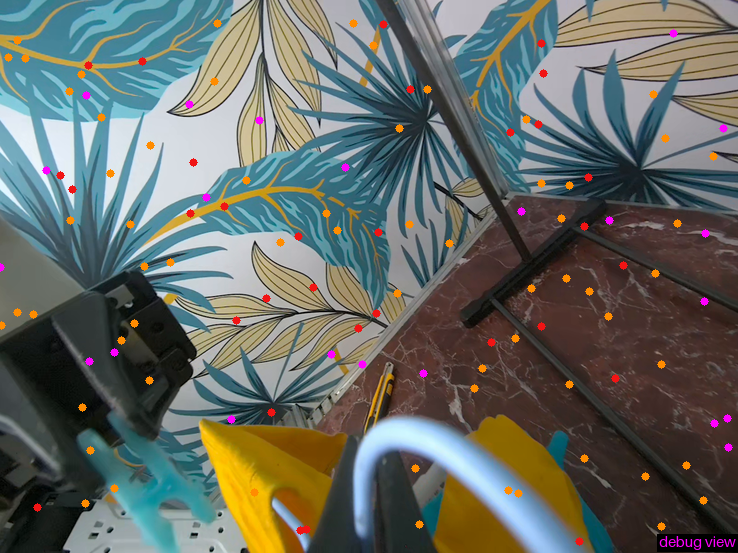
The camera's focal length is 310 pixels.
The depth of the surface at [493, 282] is 24.8 inches.
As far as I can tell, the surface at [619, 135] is 20.1 inches from the camera.
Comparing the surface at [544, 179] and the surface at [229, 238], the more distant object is the surface at [544, 179].
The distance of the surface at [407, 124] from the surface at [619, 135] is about 15.0 inches.
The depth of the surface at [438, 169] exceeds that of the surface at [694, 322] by 13.8 inches.
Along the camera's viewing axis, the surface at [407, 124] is 26.7 inches out.
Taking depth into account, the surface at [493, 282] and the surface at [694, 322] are 11.3 inches apart.
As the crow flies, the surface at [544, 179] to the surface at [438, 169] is 9.2 inches.
